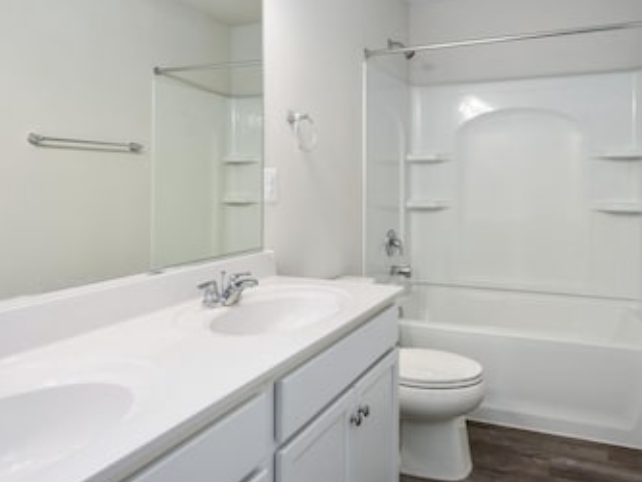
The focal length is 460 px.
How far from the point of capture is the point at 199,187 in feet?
5.41

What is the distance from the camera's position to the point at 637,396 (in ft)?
6.72

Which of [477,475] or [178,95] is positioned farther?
[477,475]

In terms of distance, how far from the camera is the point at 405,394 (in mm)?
1988

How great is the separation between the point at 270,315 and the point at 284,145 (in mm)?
737

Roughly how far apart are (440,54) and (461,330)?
192 centimetres

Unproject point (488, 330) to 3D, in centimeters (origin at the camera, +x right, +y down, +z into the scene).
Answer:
(90, 46, 238)

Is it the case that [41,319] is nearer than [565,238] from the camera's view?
Yes

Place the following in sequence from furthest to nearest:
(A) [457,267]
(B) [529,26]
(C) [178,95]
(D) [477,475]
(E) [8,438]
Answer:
1. (A) [457,267]
2. (B) [529,26]
3. (D) [477,475]
4. (C) [178,95]
5. (E) [8,438]

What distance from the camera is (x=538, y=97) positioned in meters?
2.80

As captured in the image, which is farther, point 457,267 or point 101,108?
point 457,267

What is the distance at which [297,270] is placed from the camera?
6.94 feet

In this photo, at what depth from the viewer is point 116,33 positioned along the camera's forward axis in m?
1.33

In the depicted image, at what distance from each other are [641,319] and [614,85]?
1.44 metres

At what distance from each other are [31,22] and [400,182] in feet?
7.95

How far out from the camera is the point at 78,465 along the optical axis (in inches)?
28.4

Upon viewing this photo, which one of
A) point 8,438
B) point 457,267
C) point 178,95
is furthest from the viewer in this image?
point 457,267

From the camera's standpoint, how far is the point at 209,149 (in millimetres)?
1680

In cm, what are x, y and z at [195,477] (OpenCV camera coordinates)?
(-19, 39, 89)

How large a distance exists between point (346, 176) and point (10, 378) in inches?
68.8

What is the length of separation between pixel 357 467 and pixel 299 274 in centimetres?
86

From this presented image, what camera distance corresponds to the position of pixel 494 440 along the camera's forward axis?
7.51 feet

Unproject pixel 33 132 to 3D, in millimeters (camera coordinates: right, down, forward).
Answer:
(-648, -268, 1170)
